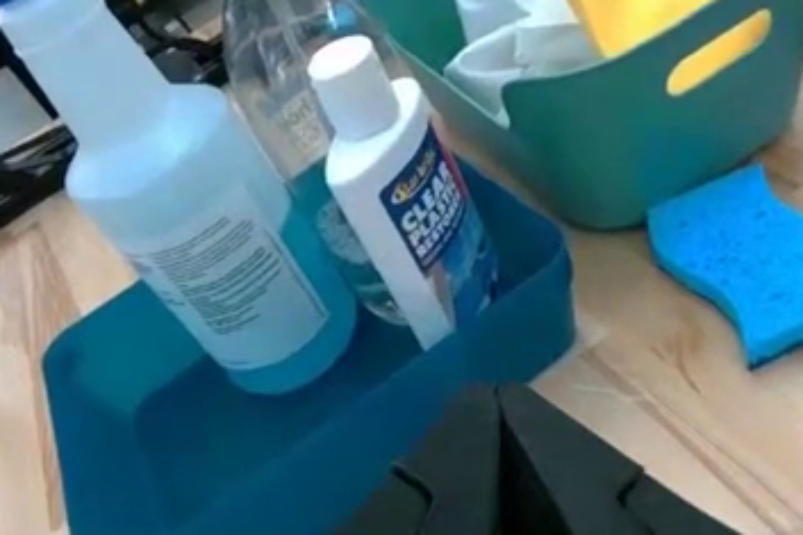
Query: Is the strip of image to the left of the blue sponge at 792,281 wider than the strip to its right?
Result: Yes.
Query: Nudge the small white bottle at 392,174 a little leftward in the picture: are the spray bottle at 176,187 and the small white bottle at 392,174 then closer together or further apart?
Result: Closer together.
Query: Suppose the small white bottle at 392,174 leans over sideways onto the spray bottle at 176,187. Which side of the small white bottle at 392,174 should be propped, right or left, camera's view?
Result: Left.
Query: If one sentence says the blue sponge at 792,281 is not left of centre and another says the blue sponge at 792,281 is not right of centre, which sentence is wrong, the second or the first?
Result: The second.
